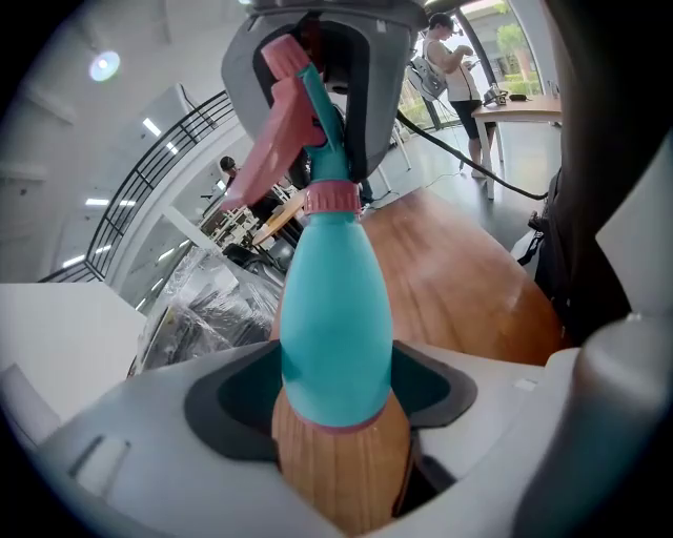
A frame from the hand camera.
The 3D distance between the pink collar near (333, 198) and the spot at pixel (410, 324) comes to 24.7 cm.
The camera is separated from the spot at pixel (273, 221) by 158.1 cm.
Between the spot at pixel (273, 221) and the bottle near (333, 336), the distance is 172.2 cm.
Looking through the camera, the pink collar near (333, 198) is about 6.5 cm away.
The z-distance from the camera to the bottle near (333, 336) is 6.3 cm.
